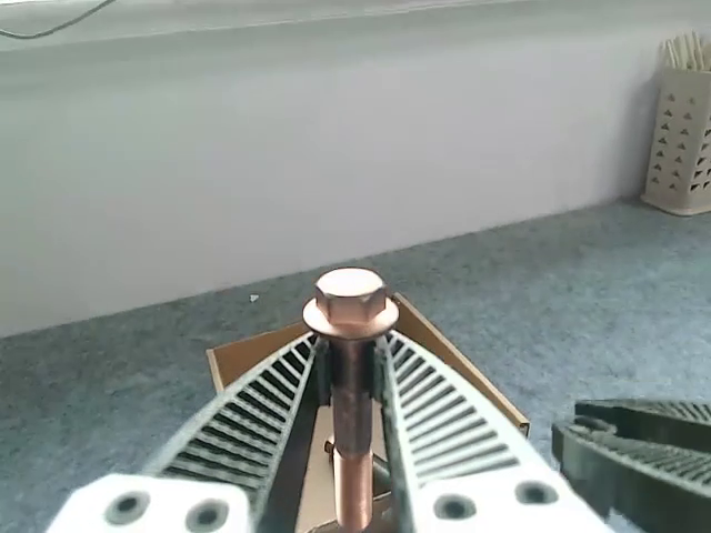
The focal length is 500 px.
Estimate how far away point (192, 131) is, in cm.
44.7
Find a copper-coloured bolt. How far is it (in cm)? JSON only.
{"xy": [350, 298], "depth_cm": 11.7}
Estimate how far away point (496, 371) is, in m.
0.39
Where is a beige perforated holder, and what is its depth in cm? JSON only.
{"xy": [680, 132], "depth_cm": 58.1}
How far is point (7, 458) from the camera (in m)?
0.35
